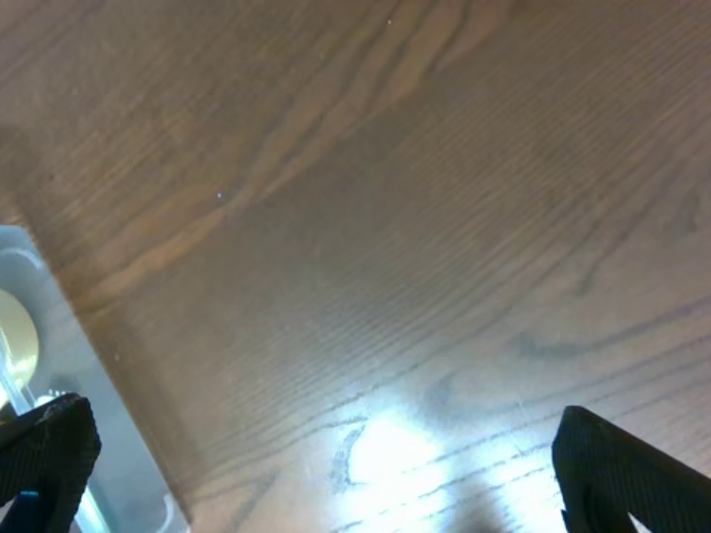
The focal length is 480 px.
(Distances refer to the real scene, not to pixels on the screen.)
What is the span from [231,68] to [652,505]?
34.5 cm

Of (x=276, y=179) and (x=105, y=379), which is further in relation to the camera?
(x=105, y=379)

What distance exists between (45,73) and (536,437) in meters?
0.458

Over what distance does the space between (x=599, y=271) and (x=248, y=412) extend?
10.75 inches

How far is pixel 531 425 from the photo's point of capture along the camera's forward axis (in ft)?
1.151

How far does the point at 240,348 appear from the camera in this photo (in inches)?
14.38

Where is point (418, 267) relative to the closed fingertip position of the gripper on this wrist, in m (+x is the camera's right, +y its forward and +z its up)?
(0.051, 0.249, 0.034)

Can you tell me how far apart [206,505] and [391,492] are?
15.4 centimetres

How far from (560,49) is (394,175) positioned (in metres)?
0.130

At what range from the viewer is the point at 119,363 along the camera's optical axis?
0.377 metres

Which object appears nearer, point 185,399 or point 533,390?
point 533,390

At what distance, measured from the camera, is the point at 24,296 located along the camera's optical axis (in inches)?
13.44

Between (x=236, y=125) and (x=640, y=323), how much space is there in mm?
310

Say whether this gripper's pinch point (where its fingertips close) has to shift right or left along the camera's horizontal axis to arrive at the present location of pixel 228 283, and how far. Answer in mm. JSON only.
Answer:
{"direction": "left", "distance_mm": 89}

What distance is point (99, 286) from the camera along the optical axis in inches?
14.56

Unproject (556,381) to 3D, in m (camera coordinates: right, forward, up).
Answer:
(0.139, 0.345, -0.080)

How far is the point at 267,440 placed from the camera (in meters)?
0.374

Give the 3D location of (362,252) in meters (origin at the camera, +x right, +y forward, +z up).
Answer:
(0.004, 0.346, 0.010)

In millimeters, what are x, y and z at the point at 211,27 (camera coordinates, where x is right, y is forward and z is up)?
(-103, 334, 171)

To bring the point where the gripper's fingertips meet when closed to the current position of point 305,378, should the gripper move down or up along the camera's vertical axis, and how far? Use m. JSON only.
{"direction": "down", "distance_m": 0.050}

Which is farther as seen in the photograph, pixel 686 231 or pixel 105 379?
pixel 105 379

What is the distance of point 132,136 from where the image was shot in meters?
0.351

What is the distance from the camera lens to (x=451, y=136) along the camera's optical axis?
329 millimetres

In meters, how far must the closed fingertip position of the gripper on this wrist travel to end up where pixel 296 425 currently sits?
0.291

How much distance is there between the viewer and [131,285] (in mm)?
367
